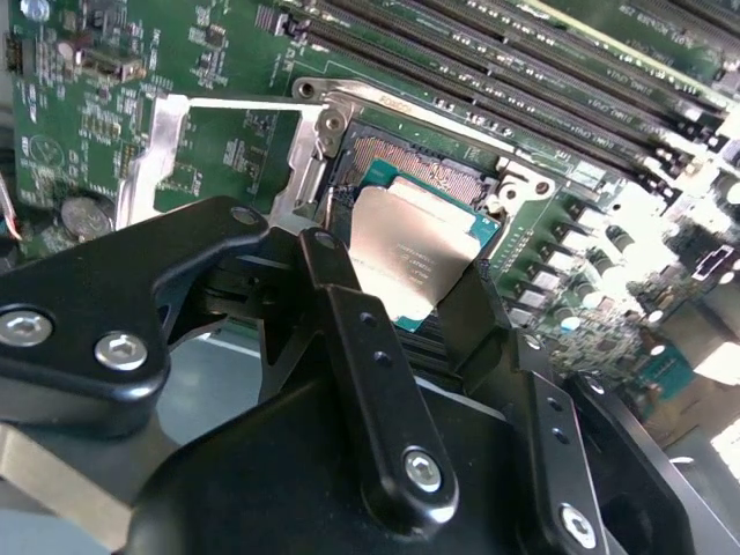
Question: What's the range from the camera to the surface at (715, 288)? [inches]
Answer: 7.7 in.

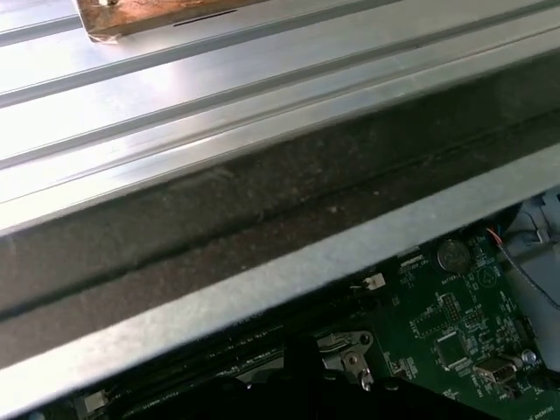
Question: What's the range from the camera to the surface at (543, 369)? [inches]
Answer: 7.8 in.

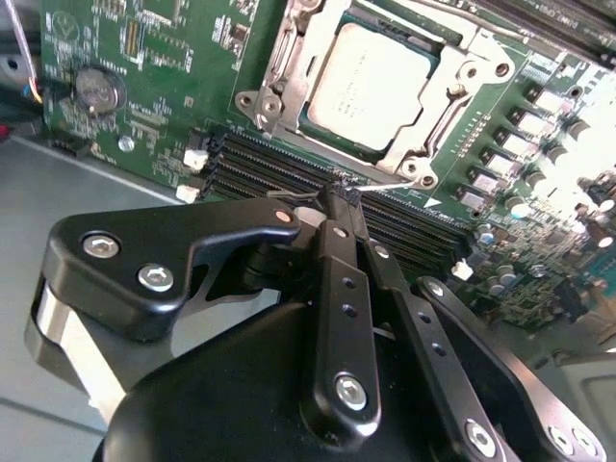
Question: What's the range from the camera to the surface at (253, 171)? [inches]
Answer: 7.5 in.

